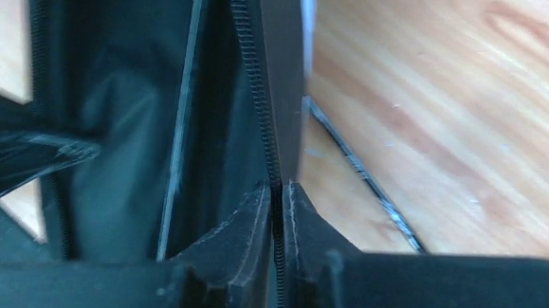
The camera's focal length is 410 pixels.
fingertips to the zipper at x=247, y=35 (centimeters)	5.7
